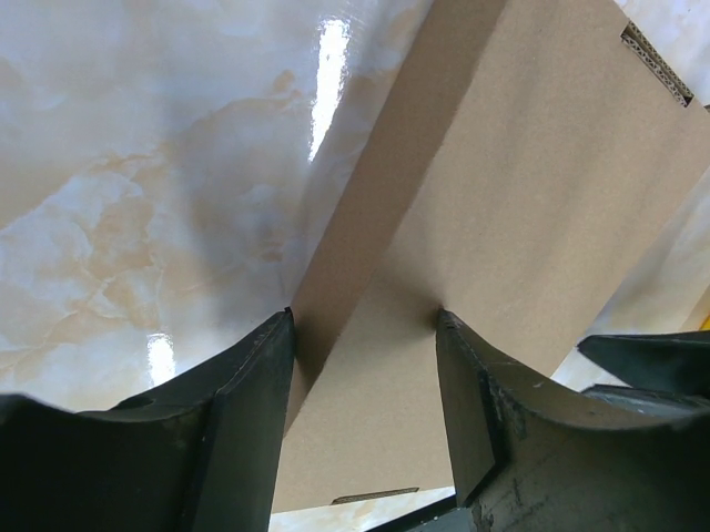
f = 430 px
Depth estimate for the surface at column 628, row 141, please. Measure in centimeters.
approximately 14.4 cm
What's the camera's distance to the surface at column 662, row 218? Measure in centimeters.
approximately 17.8 cm
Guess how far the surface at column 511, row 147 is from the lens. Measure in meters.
approximately 0.124 m
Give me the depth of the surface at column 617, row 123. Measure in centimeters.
approximately 13.8 cm
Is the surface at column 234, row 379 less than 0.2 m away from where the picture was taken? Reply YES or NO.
YES
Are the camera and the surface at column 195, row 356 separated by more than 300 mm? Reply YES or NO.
NO
